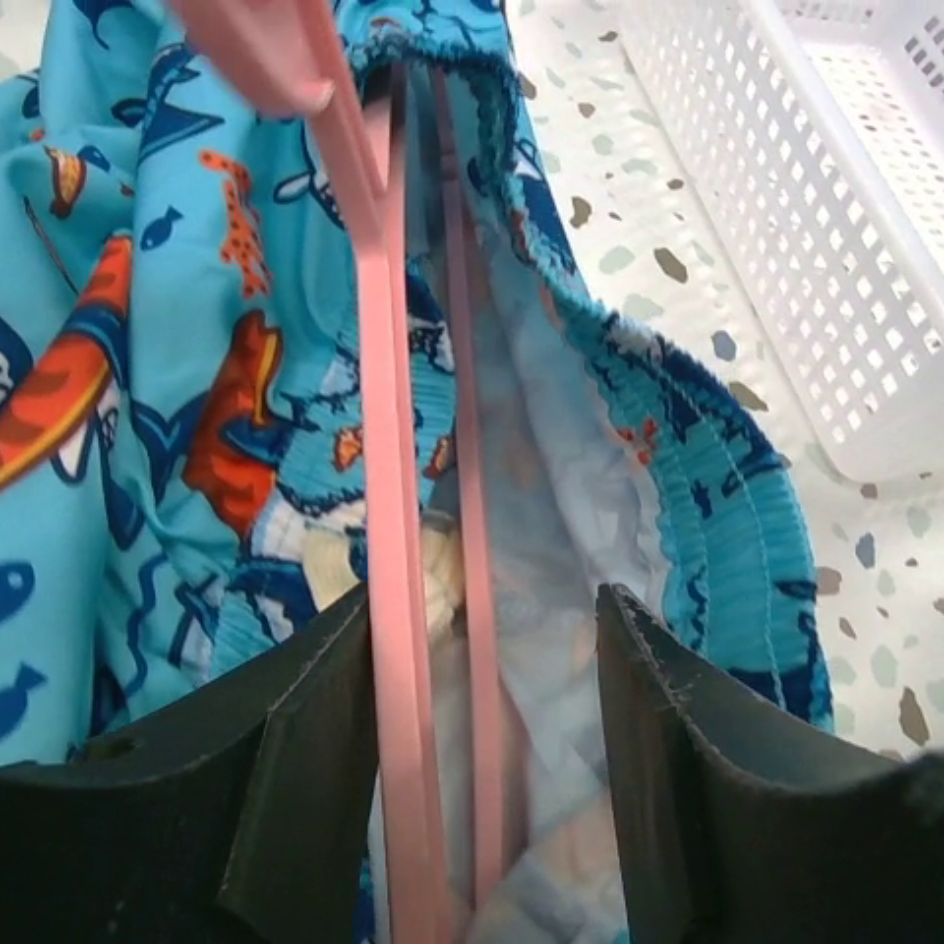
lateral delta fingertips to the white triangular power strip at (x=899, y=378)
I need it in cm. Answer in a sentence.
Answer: I'd need a view that shows the white triangular power strip, and this one doesn't.
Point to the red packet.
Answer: I'd need a view that shows the red packet, and this one doesn't.
